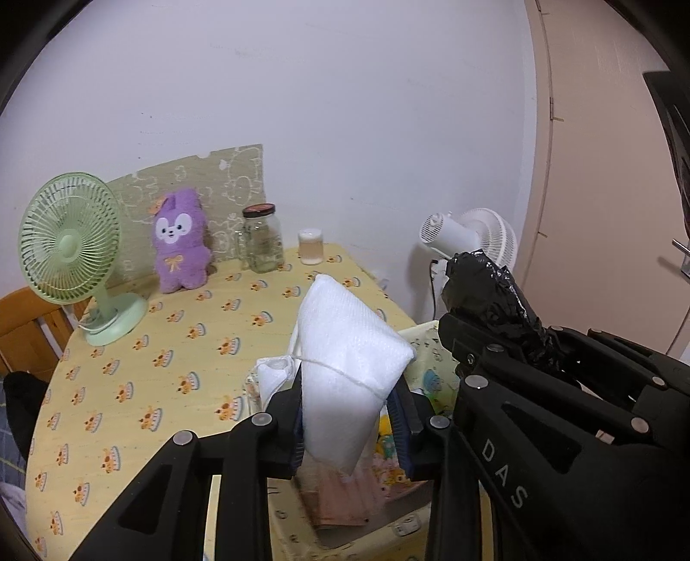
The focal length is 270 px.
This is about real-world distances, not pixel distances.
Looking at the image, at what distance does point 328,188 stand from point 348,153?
0.106 m

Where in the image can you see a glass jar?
(261,240)

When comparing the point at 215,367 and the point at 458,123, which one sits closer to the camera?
the point at 215,367

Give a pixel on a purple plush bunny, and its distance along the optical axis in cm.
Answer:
(179,242), 46.4 cm

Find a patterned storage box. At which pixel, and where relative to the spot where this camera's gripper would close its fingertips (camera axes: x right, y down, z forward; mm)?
(425,345), offset (80, 11, 134)

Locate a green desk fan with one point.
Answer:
(71, 255)

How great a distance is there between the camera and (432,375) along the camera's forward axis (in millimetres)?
266

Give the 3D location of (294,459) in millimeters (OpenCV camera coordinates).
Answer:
(-16, 48, 69)

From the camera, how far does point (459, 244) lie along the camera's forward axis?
653 mm

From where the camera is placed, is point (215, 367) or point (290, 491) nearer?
point (290, 491)

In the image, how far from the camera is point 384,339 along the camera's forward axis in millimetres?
99

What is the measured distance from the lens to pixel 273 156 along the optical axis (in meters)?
0.543

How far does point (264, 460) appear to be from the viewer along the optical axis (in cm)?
6.4

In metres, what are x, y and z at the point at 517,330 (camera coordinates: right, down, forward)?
(0.070, 0.012, 0.093)

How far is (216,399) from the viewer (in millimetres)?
286

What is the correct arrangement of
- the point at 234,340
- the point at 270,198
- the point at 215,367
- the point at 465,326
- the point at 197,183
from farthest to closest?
1. the point at 270,198
2. the point at 197,183
3. the point at 234,340
4. the point at 215,367
5. the point at 465,326

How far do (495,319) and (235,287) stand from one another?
508 mm

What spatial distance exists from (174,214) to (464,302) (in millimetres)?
583

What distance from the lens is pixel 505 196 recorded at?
0.882m

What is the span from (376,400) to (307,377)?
2.6cm

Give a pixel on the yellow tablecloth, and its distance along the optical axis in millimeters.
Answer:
[164,358], 336 millimeters

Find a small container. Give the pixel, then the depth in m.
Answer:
[312, 246], 0.577 m

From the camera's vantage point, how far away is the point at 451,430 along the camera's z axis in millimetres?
69
